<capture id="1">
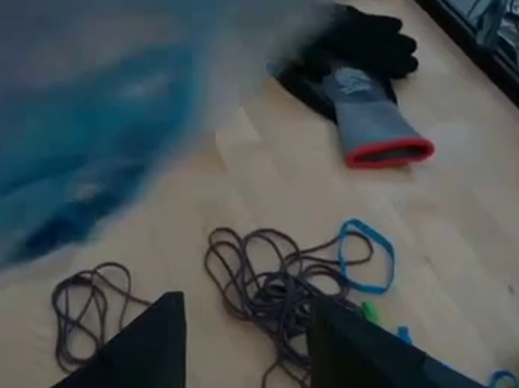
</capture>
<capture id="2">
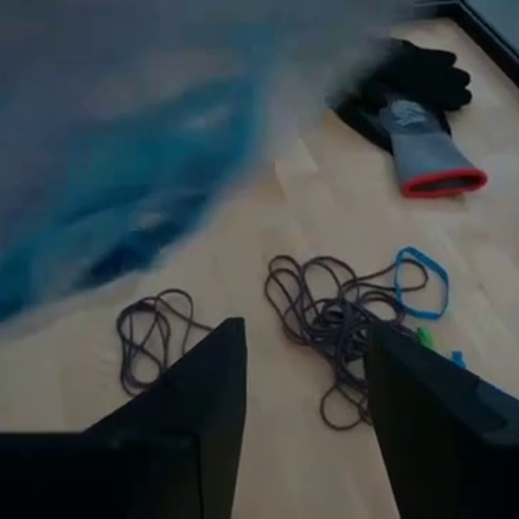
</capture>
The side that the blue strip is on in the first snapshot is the right.
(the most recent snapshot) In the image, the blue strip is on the right.
